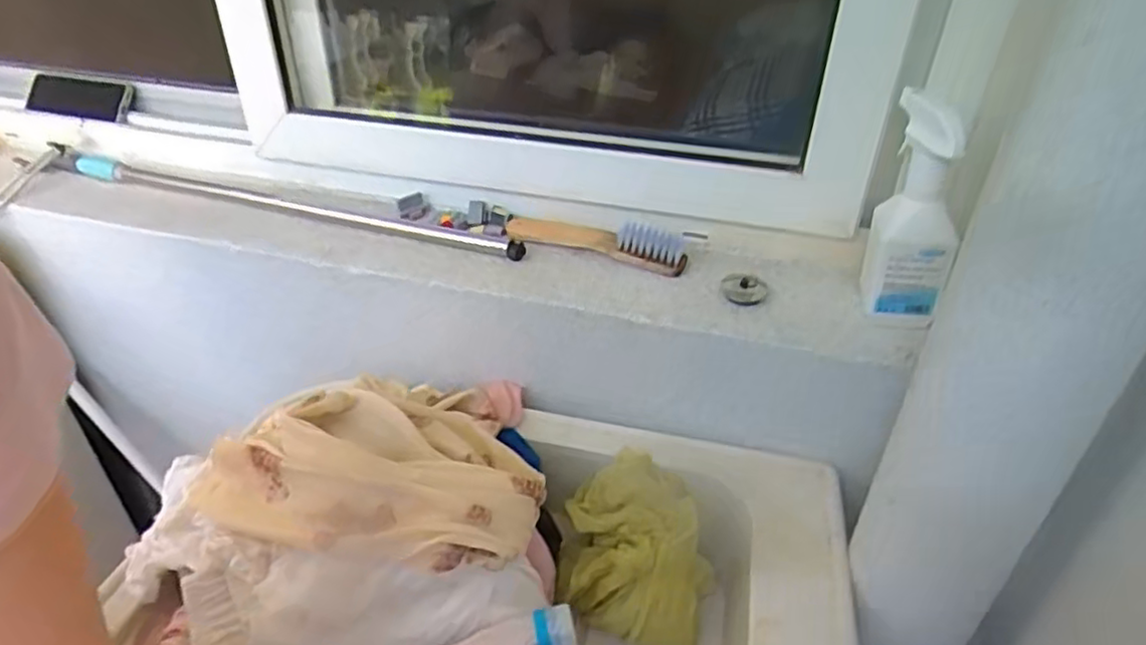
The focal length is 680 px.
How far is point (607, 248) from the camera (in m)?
0.717
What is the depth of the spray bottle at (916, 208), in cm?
58.2
